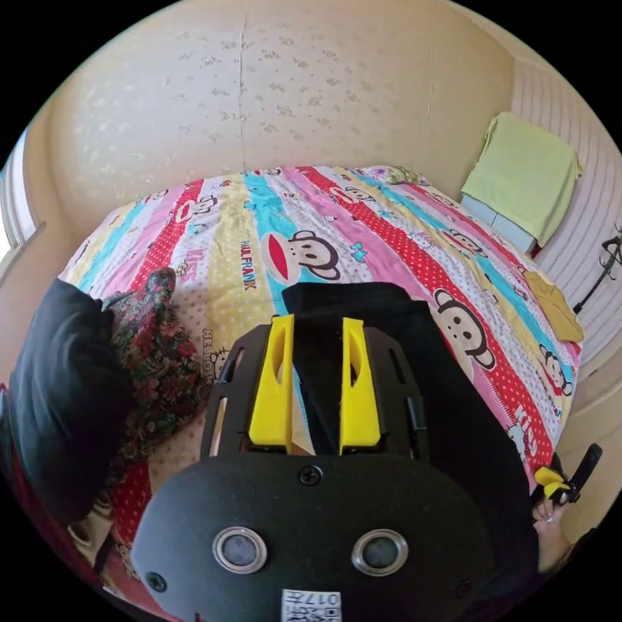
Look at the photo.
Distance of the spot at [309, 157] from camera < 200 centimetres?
Yes.

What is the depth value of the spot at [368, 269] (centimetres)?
Roughly 44.7 centimetres from the viewpoint.

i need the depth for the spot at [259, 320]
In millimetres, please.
Estimated at 326 millimetres.

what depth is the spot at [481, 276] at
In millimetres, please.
491 millimetres or so.

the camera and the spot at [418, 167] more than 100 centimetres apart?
Yes.

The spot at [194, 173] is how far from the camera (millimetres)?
About 931 millimetres from the camera.

